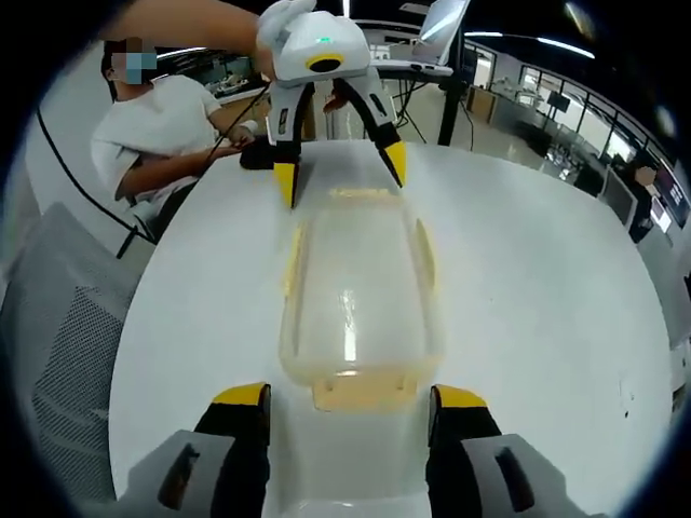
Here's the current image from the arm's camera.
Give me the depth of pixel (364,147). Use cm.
32.4 centimeters
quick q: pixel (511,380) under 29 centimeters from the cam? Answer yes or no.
Yes
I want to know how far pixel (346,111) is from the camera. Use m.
1.412 meters
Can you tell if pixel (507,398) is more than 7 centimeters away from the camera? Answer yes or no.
Yes
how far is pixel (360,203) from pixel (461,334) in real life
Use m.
0.164 meters
